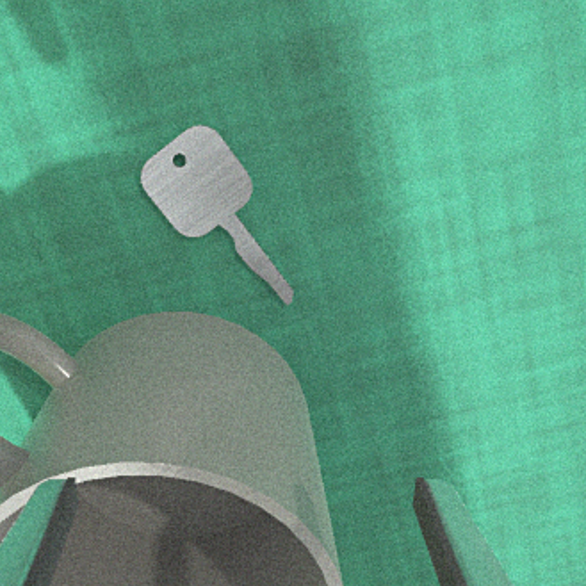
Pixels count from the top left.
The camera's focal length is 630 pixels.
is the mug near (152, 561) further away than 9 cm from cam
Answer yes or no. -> yes
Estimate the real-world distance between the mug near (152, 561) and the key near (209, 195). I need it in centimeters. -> 12.6
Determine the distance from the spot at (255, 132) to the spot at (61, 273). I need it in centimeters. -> 7.4
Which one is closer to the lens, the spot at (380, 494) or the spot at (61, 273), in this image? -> spot at (61, 273)
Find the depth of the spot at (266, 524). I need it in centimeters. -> 21.7
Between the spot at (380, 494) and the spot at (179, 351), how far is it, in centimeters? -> 10.3
